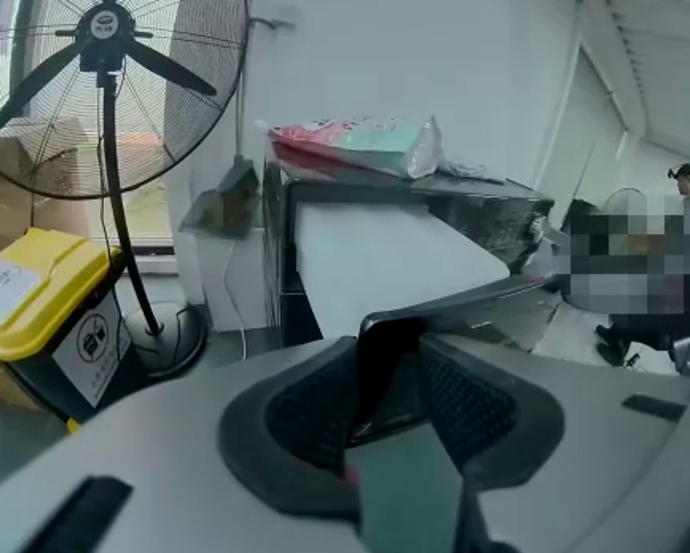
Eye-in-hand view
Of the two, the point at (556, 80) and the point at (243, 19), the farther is the point at (556, 80).
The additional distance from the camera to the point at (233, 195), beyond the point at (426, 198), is 43.1 centimeters.
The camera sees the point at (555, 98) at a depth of 104.4 centimeters.
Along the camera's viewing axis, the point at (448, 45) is 68.5 centimeters out.
